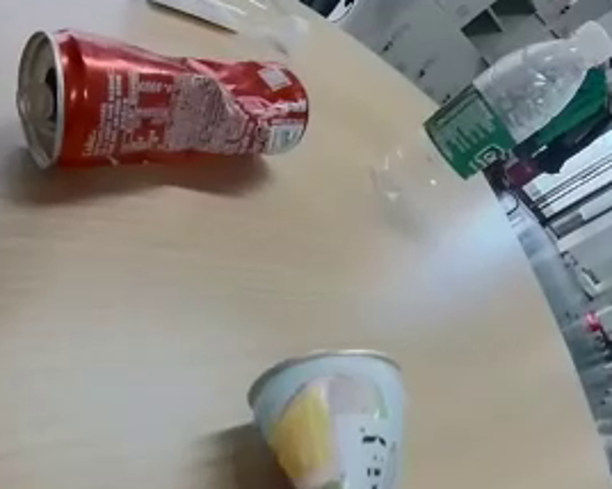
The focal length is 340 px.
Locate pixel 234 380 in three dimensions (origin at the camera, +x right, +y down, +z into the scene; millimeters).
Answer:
(-32, 56, 137)

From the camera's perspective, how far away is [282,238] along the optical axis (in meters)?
0.210

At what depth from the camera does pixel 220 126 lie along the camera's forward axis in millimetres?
183

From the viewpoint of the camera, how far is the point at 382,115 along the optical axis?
49.0 cm

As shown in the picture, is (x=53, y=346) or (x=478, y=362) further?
(x=478, y=362)

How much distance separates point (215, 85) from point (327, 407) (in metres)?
0.160

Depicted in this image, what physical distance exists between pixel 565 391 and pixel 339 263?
1.508 feet

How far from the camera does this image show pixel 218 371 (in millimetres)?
136

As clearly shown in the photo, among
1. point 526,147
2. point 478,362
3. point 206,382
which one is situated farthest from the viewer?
point 526,147

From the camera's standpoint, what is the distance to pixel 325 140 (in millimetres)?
326

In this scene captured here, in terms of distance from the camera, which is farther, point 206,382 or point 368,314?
point 368,314

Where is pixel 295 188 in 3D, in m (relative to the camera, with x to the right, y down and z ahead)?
(-0.007, -0.039, 0.251)

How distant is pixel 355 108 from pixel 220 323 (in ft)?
1.169

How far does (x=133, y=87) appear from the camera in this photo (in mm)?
144

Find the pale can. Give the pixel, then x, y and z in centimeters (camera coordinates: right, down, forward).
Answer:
[336, 462], at (0.7, 6.0, 8.2)

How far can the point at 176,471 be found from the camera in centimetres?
10.1

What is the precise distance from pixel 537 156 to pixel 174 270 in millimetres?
3461

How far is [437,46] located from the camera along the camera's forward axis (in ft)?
5.753
